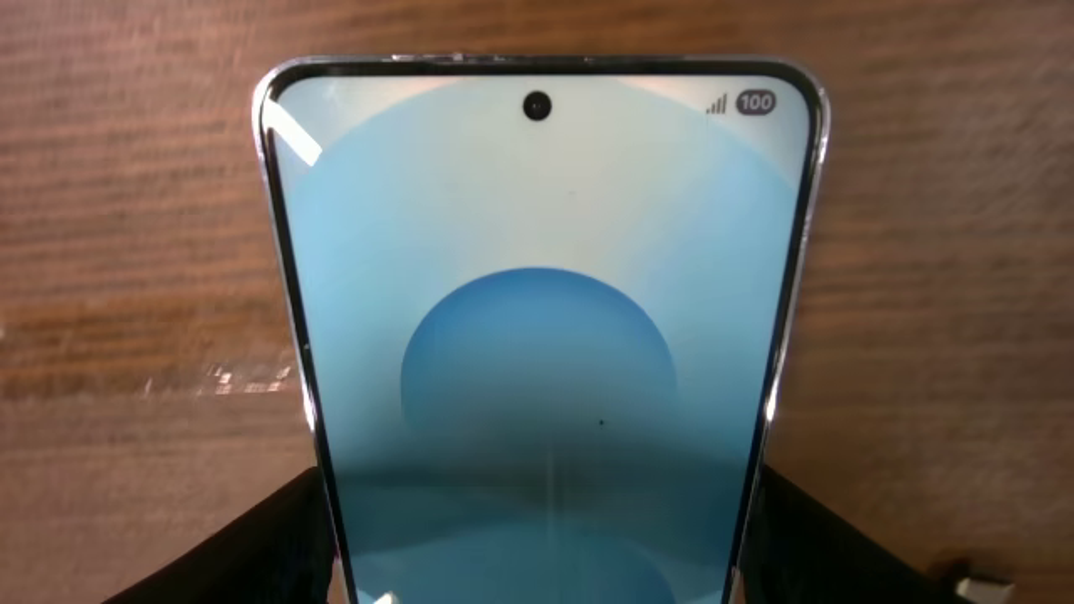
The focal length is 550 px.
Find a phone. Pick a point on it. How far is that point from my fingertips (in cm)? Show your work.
Where the fingertips would meet: at (532, 495), depth ≈ 9.5 cm
Phone: at (542, 208), depth ≈ 7.0 cm
Forward = object depth - fingertip depth = 7.0 - 9.5 = -2.5 cm
Right of the fingertips ≈ 0.2 cm
Down from the fingertips ≈ -4.6 cm
Distance = sqrt(forward^2 + right^2 + down^2) = sqrt((-2.5)^2 + 0.2^2 + (-4.6)^2) = 5.2 cm
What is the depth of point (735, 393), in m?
0.082
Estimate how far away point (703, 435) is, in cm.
8.4
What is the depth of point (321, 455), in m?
0.086
